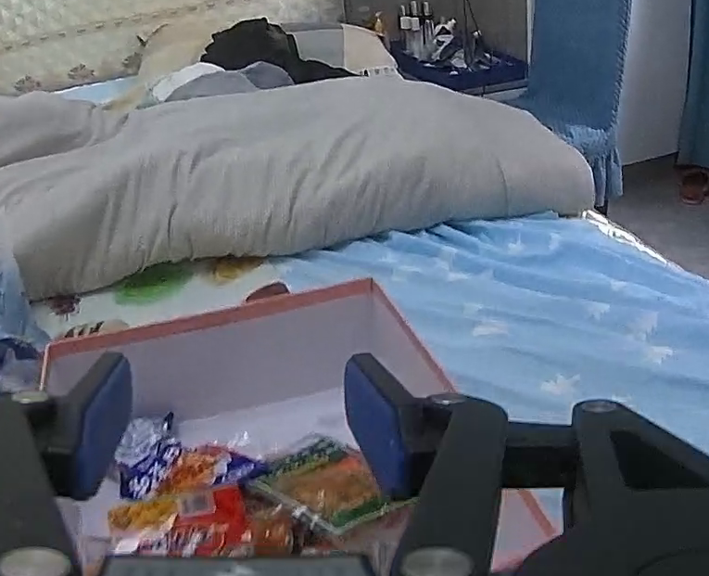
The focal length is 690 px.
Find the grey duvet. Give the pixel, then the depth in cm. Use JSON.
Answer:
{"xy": [134, 178], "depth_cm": 86.7}

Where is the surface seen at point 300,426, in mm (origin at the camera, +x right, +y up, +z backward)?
(-48, -130, -638)

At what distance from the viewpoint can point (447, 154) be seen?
929 mm

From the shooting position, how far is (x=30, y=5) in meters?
1.716

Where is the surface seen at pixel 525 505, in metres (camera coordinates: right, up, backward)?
(0.107, -0.132, -0.397)

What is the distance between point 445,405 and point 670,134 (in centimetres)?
251.5

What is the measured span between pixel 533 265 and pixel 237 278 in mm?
376

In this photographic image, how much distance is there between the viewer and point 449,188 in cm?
91.4

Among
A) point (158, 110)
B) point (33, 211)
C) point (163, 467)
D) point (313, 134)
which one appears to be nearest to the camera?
point (163, 467)

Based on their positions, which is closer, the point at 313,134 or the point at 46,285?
the point at 46,285

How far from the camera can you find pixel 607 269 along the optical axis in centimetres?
82.6

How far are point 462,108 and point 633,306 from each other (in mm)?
441

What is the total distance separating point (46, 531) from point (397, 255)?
2.740 ft

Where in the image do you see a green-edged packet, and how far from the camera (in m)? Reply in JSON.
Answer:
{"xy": [324, 480], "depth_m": 0.530}

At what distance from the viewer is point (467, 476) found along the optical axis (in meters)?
0.079

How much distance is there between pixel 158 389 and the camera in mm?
622

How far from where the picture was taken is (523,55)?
191.9cm

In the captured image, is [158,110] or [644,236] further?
[644,236]

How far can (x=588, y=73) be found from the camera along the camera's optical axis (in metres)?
1.698
